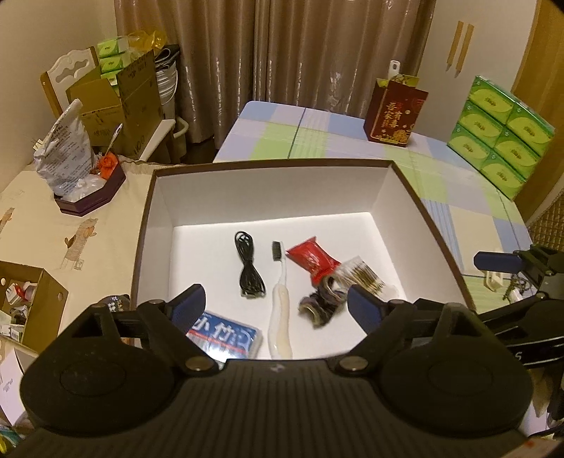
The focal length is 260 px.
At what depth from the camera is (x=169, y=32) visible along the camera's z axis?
3.785ft

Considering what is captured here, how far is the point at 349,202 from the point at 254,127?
0.310m

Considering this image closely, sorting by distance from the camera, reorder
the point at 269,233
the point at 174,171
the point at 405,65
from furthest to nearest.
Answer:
1. the point at 405,65
2. the point at 269,233
3. the point at 174,171

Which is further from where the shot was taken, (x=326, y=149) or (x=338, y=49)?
(x=338, y=49)

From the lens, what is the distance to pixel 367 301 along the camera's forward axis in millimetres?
118

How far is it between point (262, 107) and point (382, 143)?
32.8cm

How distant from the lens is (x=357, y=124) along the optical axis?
64.2 centimetres

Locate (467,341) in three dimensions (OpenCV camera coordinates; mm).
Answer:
(57, 35, 57)

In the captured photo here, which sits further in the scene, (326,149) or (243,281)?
(326,149)

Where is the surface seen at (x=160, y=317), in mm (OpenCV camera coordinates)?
(-41, 34, 83)

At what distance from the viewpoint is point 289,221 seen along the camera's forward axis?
41.7cm

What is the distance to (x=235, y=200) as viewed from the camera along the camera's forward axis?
1.215ft

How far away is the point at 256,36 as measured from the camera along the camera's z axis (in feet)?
3.724

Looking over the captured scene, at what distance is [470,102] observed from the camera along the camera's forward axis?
1.678 feet

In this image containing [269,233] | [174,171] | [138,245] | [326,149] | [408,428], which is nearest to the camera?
[408,428]

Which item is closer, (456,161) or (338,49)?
(456,161)

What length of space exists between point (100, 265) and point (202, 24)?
1361mm

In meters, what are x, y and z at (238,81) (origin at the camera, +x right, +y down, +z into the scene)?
(-0.217, -0.819, 1.338)

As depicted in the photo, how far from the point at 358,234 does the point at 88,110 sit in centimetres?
104.6

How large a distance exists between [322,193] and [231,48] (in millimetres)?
1281

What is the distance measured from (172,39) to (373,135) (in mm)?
1363

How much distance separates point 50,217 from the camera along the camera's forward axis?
713mm

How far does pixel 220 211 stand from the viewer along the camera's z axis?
1.255 feet
